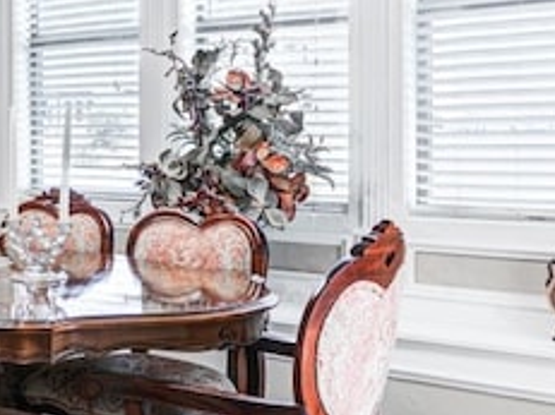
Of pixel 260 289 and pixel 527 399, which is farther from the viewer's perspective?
pixel 527 399

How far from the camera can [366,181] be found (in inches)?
147

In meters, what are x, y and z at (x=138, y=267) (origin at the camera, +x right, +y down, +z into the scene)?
(-0.42, 0.18, 2.79)

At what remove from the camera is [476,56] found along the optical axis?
3.53 meters

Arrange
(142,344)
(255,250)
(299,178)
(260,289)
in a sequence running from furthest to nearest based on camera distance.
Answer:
(299,178)
(255,250)
(260,289)
(142,344)

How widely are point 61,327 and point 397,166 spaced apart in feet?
6.61

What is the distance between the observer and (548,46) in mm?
3424

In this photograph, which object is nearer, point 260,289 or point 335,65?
point 260,289

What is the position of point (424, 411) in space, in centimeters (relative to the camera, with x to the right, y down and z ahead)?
(47, 67, 334)

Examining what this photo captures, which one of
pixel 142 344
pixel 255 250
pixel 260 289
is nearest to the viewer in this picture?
pixel 142 344

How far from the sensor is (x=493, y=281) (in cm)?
352

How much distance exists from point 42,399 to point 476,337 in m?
1.41

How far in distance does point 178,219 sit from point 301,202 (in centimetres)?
67

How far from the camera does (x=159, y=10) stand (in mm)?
4124

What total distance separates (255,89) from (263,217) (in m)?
0.47

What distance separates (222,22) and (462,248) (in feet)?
4.49

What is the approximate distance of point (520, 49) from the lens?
3.47 metres

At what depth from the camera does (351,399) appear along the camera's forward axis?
2.00 metres

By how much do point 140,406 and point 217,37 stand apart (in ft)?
7.84

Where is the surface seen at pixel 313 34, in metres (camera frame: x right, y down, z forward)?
(0.14, -0.70, 3.83)

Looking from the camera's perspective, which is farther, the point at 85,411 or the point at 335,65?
the point at 335,65

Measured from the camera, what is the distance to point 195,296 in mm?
2282

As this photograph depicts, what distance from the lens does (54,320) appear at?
75.2 inches
